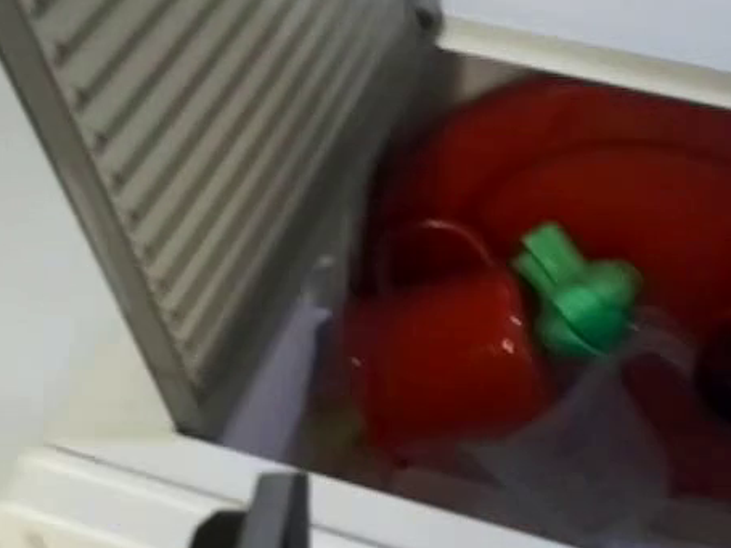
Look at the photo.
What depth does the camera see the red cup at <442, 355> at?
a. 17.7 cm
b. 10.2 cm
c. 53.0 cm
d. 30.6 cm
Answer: c.
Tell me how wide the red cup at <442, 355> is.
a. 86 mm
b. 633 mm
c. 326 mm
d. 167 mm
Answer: a.
